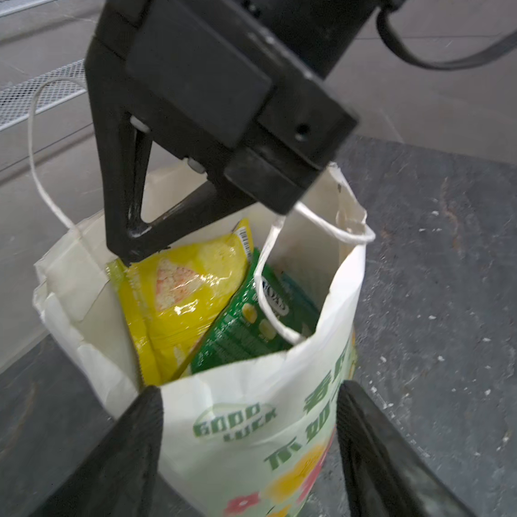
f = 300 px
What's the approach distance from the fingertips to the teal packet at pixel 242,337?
approximately 125 millimetres

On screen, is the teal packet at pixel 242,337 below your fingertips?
no

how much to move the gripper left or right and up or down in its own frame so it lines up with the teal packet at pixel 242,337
4 millimetres left / 96 millimetres down

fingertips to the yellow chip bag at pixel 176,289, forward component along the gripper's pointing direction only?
approximately 147 millimetres

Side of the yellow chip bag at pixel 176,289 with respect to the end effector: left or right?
left

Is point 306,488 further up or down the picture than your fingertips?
down

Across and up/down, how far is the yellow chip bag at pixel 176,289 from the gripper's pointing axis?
59 millimetres left / 67 millimetres down

